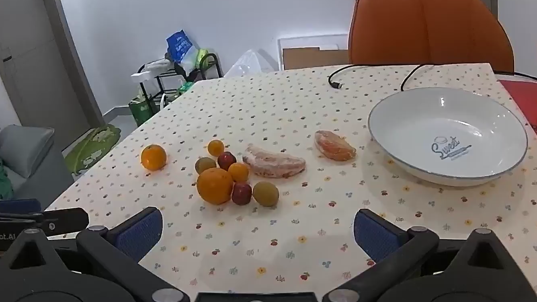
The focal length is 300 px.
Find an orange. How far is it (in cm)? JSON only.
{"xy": [215, 183], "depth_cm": 32.3}
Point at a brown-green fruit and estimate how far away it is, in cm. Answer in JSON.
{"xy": [264, 192], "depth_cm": 30.8}
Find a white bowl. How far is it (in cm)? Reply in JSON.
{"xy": [447, 136], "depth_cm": 33.2}
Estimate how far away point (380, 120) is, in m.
0.355
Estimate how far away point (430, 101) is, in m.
0.374
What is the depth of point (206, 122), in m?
0.531
